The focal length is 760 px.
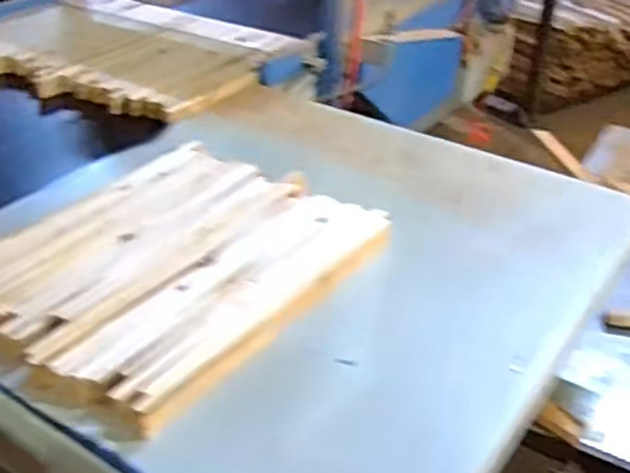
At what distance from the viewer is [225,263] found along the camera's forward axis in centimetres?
101.5

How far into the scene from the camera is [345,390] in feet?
2.842

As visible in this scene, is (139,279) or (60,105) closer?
(139,279)

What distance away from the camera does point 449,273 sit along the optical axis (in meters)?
1.057

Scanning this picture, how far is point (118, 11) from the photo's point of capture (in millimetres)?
1987

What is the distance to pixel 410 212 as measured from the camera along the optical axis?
116.9 centimetres

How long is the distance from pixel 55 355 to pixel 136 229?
0.850 ft

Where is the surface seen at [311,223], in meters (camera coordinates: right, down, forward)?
(-0.006, -0.019, 1.108)

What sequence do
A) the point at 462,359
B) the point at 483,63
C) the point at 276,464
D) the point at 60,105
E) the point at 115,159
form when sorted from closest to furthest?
the point at 276,464
the point at 462,359
the point at 115,159
the point at 60,105
the point at 483,63

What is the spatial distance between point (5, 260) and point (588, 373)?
3.072 feet

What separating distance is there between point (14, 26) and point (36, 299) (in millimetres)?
1209

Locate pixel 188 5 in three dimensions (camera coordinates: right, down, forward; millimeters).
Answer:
(-391, -716, 2337)

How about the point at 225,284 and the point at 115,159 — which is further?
the point at 115,159

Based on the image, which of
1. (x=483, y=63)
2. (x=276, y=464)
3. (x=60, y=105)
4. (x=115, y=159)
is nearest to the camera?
(x=276, y=464)

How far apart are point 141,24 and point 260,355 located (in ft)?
4.195

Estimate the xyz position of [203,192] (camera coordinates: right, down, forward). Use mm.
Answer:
(-172, -68, 1161)

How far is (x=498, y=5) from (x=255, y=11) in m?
0.774

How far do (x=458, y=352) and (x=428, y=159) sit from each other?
530mm

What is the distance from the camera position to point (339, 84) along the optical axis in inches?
69.55

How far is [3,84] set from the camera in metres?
1.601

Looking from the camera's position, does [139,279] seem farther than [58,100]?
No

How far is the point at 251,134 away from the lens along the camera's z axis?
1.494 meters

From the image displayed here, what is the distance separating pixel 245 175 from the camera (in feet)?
3.966
